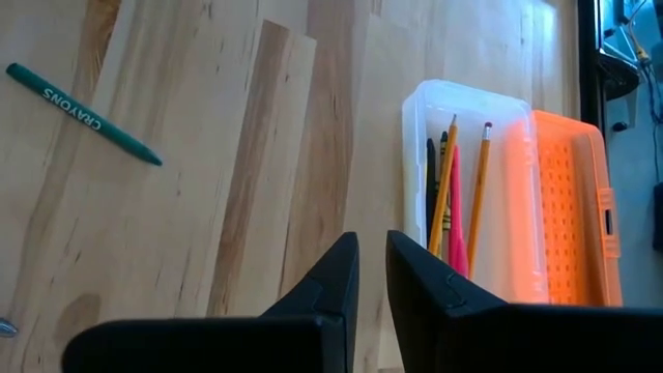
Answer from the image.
**What about the pink marker seen at (456, 223), within 0.1 m of the jaw tips?**
No

